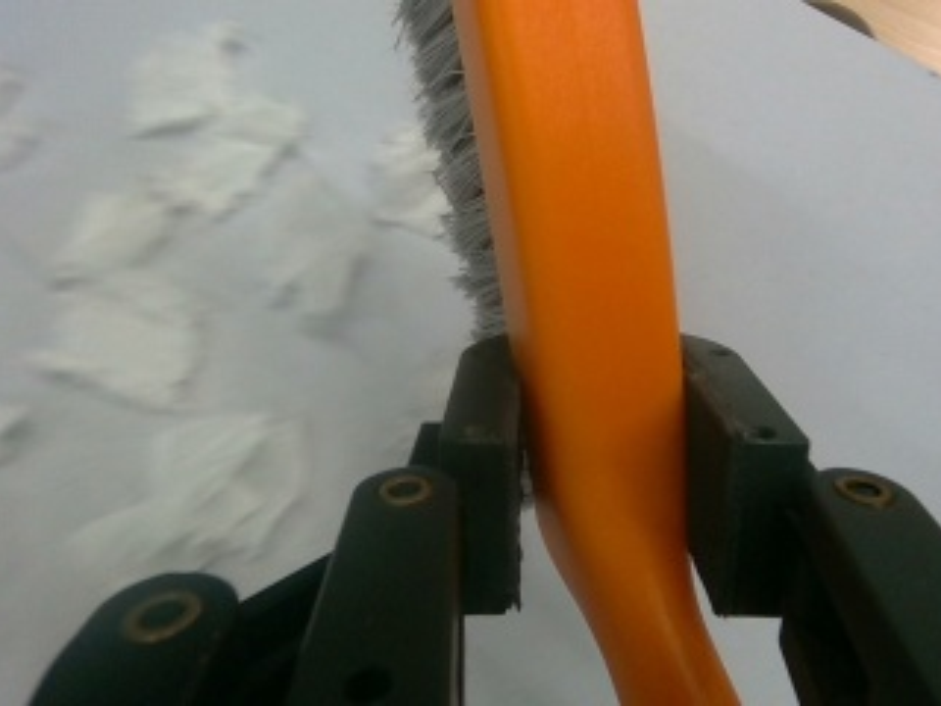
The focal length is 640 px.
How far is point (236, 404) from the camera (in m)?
0.201
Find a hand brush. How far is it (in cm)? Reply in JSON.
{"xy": [530, 66], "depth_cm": 7.8}
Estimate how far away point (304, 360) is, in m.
0.209
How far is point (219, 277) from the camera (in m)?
0.218
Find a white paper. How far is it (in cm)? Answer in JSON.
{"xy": [127, 336], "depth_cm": 20.5}
